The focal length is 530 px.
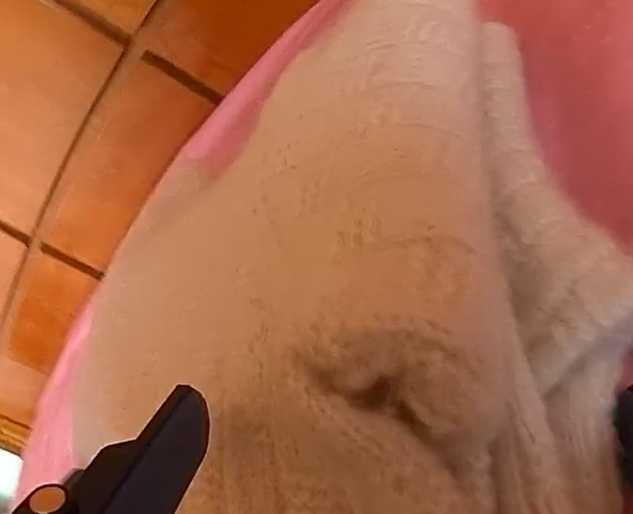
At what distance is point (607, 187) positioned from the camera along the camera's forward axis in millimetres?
123

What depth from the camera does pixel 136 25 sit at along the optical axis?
51.8 cm

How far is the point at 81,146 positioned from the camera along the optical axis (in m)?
0.64

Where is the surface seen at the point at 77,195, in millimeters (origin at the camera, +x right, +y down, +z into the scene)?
(-342, -83, 695)

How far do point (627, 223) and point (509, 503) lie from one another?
73 millimetres

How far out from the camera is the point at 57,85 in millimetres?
567

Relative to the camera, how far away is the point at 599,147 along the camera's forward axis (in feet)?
0.43

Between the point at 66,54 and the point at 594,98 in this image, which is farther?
the point at 66,54

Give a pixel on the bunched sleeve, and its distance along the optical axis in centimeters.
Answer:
(579, 295), 10.1 centimeters

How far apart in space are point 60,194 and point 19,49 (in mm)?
227

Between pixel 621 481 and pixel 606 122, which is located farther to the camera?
pixel 606 122

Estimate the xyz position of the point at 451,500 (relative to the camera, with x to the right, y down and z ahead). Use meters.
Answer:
(0.023, 0.044, 0.086)

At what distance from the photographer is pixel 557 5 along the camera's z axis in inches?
6.91

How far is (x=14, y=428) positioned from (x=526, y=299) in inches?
60.53

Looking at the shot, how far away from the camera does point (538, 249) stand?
11.1 cm

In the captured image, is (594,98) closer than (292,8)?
Yes

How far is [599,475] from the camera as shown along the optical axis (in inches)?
3.50
